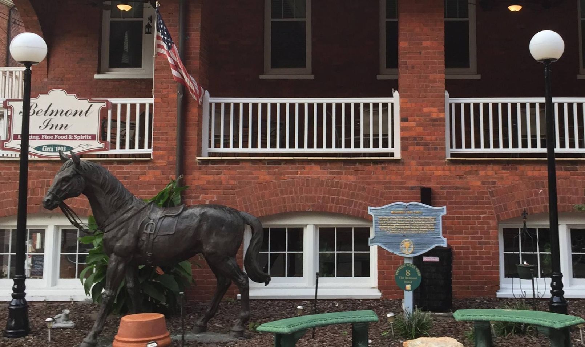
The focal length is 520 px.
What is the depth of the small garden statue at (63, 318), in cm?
682.0
